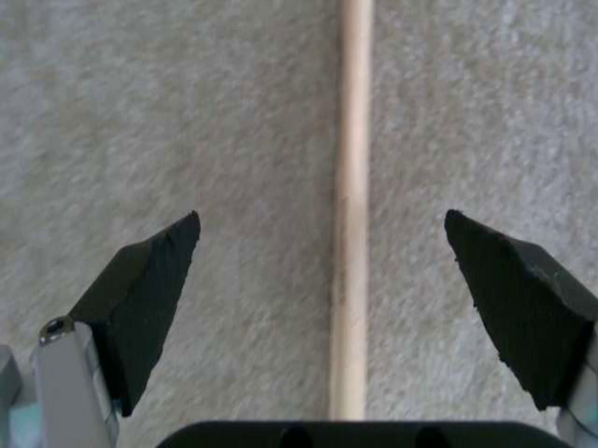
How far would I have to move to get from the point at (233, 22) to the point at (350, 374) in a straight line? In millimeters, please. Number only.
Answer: 130
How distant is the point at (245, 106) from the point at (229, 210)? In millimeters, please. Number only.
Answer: 36
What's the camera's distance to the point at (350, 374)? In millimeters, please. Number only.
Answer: 140
